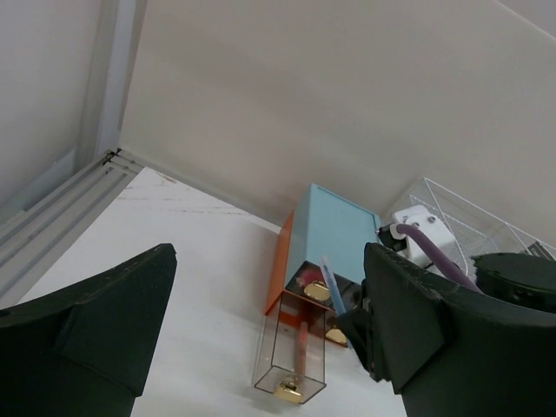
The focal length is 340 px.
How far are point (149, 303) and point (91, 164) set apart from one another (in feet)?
2.178

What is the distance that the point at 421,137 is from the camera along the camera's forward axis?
655 mm

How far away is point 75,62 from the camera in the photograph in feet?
1.960

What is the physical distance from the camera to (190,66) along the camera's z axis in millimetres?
631

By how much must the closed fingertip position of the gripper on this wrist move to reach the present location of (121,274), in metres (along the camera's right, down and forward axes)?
(-0.043, 0.003, -0.046)

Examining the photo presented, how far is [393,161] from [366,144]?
0.221 feet

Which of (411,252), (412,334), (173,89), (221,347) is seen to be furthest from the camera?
(173,89)

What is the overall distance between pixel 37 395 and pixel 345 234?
1.784 feet

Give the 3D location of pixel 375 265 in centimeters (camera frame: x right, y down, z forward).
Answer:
(3.6, 2.0, 12.8)

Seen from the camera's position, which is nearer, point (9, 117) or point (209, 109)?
point (9, 117)

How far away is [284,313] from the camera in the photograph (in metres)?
0.560

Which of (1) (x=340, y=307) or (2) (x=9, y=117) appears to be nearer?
(1) (x=340, y=307)

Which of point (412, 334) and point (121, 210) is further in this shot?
point (121, 210)

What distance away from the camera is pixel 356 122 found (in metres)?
0.653

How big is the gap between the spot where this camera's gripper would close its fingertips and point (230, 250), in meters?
0.505

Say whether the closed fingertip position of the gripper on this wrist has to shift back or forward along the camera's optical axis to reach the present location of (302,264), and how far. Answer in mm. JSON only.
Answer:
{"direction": "forward", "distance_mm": 342}

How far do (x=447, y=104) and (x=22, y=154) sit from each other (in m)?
0.750

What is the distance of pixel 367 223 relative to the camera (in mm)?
652

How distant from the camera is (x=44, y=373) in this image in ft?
0.224

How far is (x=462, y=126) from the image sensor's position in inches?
24.96

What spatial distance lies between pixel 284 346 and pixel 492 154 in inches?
21.02

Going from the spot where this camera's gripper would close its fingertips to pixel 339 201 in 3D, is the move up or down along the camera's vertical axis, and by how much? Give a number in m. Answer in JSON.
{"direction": "up", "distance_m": 0.039}

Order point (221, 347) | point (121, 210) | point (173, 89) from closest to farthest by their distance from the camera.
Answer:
point (221, 347), point (121, 210), point (173, 89)

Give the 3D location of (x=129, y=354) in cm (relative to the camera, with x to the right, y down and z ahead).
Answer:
(-4.7, 4.3, 10.4)

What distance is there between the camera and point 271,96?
2.117ft

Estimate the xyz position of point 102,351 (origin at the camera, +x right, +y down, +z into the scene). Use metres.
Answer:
(-0.047, 0.037, 0.089)

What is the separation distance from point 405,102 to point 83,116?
2.154ft
